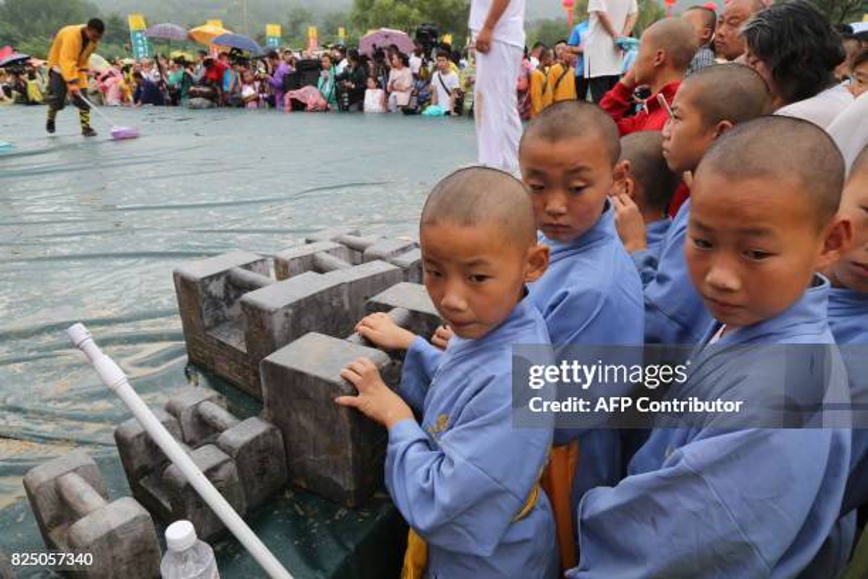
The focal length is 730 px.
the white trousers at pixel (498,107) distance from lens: 393.6 centimetres.
